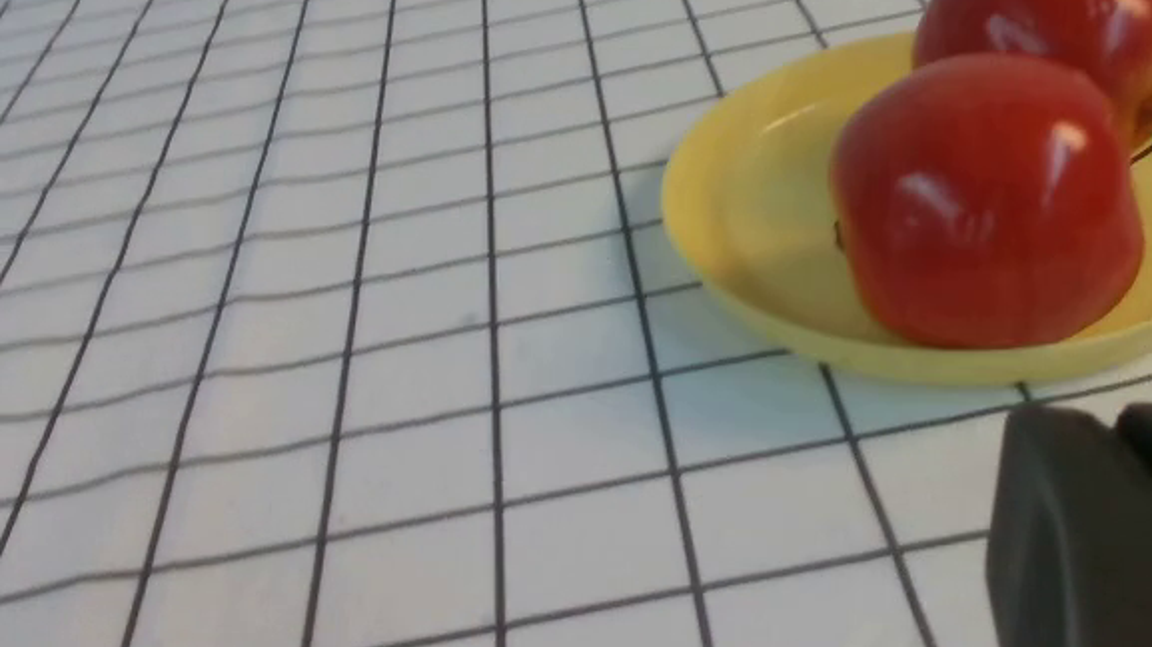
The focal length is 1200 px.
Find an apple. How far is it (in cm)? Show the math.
Location: (983, 194)
Edges: (956, 56), (1012, 346)
Span in pixels = √((1012 − 956)² + (346 − 56)²) = 295 px
True span ≈ 7.4 cm
Depth = focal length × true span ÷ span in pixels = 1200 × 7.4 ÷ 295 = 30.1 cm
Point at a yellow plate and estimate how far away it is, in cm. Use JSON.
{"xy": [747, 210], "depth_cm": 40.8}
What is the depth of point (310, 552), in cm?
32.0
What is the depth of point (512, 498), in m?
0.32
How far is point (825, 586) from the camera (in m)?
0.28
